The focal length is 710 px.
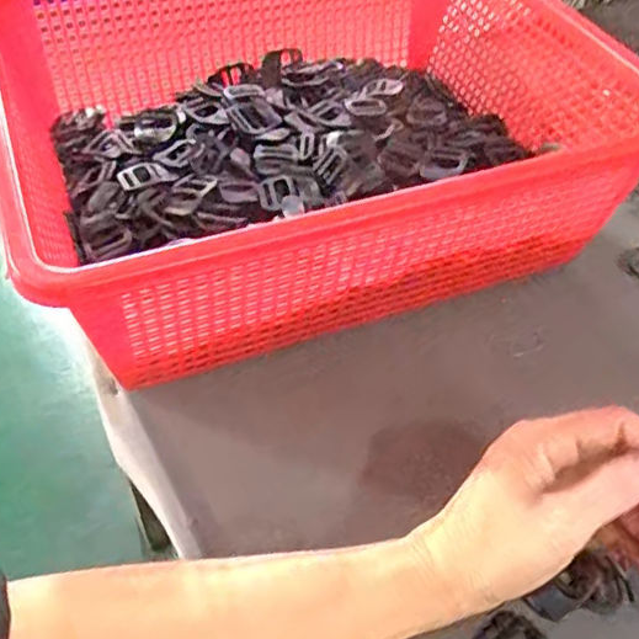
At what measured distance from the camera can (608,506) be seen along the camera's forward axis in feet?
0.97

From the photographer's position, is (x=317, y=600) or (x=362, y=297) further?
(x=362, y=297)

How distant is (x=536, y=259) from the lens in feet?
1.55

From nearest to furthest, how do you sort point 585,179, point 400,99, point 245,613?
point 245,613
point 585,179
point 400,99

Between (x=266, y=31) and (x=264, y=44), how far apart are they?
1.1 cm

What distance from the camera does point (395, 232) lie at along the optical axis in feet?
1.22

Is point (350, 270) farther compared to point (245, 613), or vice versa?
point (350, 270)

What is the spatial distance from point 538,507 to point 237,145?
1.044 ft

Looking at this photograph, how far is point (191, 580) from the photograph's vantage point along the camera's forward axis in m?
0.30

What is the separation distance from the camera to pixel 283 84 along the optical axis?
57.4cm

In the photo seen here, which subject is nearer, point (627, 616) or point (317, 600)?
point (317, 600)

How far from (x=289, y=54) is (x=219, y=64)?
63mm

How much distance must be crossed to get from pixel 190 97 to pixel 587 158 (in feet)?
0.99

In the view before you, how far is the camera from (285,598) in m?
0.29

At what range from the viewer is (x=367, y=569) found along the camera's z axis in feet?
0.99

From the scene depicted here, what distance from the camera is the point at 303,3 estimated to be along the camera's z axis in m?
0.58

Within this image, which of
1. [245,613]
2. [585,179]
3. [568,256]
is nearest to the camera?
[245,613]

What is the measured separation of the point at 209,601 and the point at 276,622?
28 mm

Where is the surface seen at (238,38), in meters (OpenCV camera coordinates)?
(-0.067, -0.232, 0.579)

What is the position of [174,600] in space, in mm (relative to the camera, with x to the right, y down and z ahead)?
(-58, 111, 287)

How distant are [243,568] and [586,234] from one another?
1.021 feet

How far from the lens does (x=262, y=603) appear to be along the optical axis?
0.952 feet

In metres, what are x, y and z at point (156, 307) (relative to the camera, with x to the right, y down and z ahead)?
(-0.079, -0.006, 0.347)
